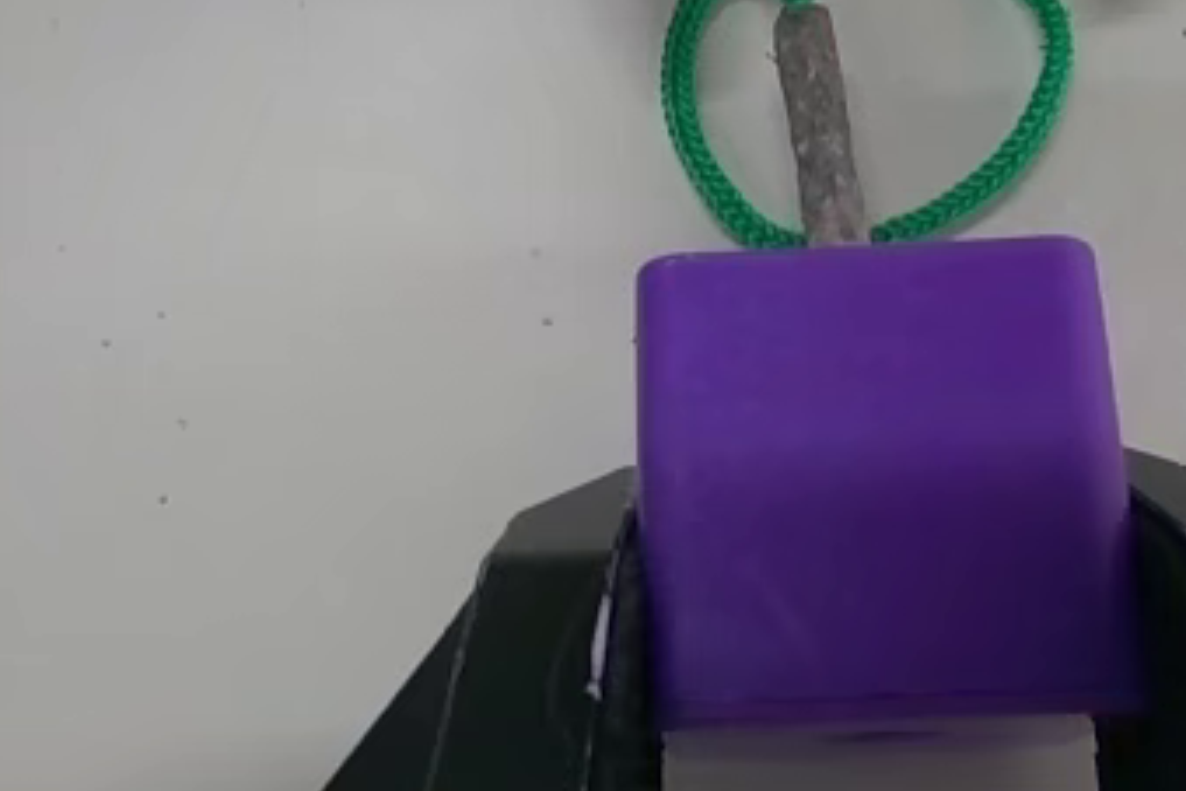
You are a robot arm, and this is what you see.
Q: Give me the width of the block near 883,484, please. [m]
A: 0.028 m.
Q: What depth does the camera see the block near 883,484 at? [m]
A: 0.080 m.
